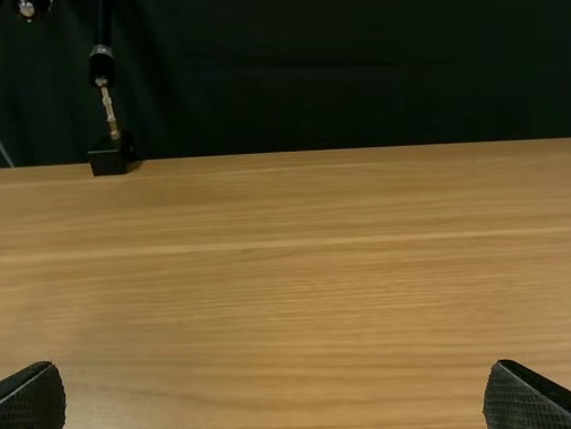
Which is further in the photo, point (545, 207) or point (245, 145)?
point (245, 145)

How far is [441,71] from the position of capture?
0.660 m

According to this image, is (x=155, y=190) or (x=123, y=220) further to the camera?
(x=155, y=190)

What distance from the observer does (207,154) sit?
0.734 metres

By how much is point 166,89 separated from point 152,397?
0.521 m

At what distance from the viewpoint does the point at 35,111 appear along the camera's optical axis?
68.7 centimetres

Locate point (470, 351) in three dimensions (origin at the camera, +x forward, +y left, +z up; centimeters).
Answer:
(29.6, -12.5, -9.2)

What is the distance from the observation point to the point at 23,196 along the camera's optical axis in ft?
1.748

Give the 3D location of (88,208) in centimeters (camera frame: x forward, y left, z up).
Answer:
(49.8, 22.7, 0.6)

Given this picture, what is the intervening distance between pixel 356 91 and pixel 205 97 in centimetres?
23.3

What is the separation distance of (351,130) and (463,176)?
22.8 cm

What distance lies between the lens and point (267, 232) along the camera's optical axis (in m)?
0.437

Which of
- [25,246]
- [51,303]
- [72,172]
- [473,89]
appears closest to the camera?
[51,303]

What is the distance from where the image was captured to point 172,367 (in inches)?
11.51

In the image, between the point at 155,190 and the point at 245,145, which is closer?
the point at 155,190

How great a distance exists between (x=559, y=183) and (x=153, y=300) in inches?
17.82

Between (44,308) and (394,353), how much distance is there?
0.276m

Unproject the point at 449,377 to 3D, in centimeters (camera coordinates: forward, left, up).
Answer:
(27.8, -10.4, -10.3)

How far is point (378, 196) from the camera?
1.616 ft

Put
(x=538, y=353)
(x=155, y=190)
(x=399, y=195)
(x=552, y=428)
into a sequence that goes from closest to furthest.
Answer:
(x=552, y=428) < (x=538, y=353) < (x=399, y=195) < (x=155, y=190)

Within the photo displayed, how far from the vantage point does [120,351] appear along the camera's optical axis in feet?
1.006

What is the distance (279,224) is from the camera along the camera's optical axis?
1.475ft

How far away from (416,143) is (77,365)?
0.592 m
